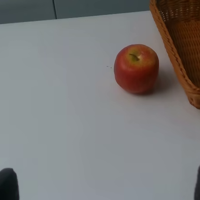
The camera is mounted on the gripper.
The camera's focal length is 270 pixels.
Q: The red apple at (136, 68) — how wide is it in reality?
A: 7.6cm
